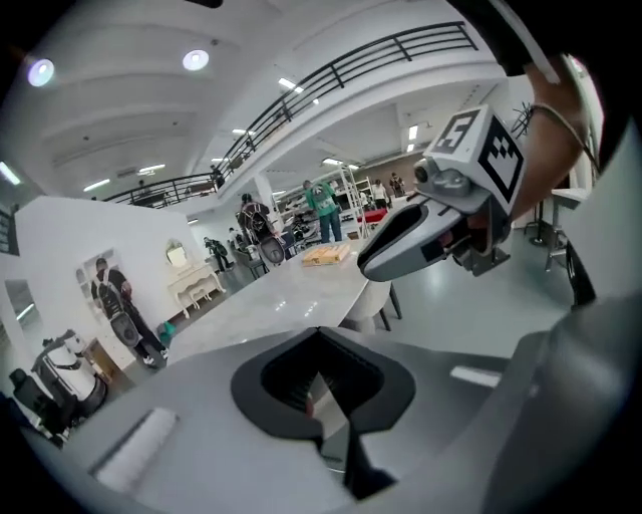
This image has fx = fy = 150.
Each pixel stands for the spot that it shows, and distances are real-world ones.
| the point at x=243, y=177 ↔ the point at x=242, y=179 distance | 7 centimeters |
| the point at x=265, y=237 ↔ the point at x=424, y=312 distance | 216 centimeters |
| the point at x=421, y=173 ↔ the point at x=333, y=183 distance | 305 centimeters |
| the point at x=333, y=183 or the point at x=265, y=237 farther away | the point at x=333, y=183 |
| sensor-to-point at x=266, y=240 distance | 222 centimeters |
